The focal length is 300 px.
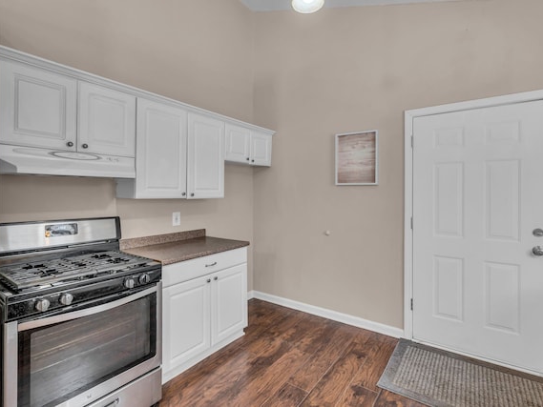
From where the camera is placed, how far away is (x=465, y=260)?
254 centimetres

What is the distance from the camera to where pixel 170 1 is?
281 cm

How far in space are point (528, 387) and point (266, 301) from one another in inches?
97.9

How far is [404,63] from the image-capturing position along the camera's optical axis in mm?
2778

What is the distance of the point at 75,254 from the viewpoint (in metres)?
2.09

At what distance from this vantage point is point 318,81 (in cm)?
329

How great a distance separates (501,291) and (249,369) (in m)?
2.10

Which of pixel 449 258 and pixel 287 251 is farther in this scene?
pixel 287 251

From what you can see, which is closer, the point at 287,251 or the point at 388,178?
the point at 388,178

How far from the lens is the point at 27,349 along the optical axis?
1.40 m

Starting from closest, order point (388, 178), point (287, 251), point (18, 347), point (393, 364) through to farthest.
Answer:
point (18, 347) < point (393, 364) < point (388, 178) < point (287, 251)

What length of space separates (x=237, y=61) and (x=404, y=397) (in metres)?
3.65

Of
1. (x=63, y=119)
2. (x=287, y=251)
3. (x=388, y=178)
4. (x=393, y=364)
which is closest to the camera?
(x=63, y=119)

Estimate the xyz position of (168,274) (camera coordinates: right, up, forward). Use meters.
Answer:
(-0.73, -0.51, 2.12)

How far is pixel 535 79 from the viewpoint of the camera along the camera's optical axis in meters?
2.24

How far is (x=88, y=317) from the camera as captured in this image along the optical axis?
1623mm

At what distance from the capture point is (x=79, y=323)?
5.21 feet

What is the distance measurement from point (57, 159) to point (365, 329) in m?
2.96

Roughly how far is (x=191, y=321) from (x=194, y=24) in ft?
9.37

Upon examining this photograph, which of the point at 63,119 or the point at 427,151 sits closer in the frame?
the point at 63,119

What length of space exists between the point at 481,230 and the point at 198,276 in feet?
7.66

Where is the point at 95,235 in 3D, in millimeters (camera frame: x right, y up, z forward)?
(-1305, -242, 2223)

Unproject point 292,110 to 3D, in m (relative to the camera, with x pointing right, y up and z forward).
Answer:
(0.24, 1.09, 3.47)
